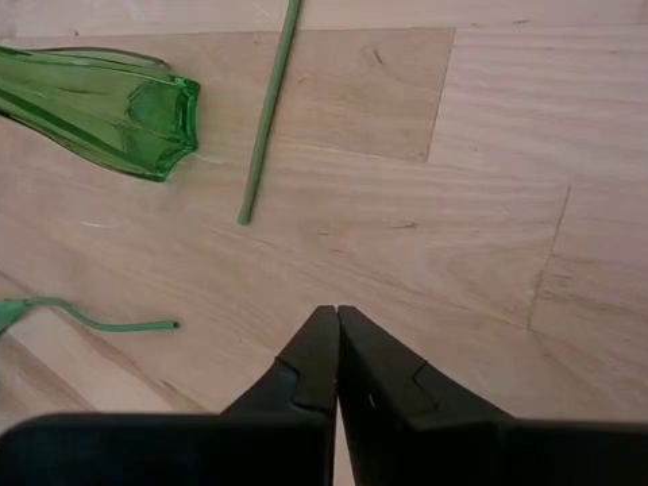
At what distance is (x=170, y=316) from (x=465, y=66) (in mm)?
186

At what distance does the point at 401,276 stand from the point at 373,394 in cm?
9.6

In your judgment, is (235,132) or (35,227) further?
(35,227)

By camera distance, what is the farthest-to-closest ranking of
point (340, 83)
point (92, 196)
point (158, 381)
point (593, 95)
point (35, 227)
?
point (35, 227), point (92, 196), point (158, 381), point (340, 83), point (593, 95)

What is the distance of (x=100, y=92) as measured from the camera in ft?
0.61

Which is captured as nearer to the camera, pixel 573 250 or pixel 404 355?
pixel 404 355

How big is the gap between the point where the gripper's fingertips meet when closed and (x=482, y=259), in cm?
6.4

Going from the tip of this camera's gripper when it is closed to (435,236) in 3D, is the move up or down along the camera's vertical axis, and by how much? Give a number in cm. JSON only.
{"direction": "up", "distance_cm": 2.1}

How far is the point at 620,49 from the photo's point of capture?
0.13 metres

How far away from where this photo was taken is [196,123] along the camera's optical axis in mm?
220

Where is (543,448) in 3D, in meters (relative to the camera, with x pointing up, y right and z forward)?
(-0.016, 0.017, 0.035)

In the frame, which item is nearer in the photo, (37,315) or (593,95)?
(593,95)

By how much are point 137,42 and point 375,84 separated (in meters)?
0.16

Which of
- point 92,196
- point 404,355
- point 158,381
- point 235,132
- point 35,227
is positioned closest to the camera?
point 404,355

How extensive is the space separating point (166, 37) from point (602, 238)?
22.5 cm

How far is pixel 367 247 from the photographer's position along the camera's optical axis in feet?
0.56

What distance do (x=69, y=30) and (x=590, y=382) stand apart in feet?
1.14

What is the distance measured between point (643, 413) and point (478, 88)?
11.0cm

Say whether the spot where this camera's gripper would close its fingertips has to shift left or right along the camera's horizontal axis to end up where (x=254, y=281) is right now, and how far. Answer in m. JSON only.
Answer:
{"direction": "left", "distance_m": 0.037}

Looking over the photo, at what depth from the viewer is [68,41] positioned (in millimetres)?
285

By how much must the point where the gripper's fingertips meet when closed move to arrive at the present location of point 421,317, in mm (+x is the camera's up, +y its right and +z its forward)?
(-8, 31, 50)

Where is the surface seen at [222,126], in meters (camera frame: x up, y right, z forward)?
(0.057, -0.050, 0.210)

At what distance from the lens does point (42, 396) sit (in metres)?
0.31

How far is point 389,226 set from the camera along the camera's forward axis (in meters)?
0.17

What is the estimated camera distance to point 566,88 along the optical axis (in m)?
0.14

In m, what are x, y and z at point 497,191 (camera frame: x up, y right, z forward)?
(0.017, 0.057, 0.146)

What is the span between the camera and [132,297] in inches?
9.86
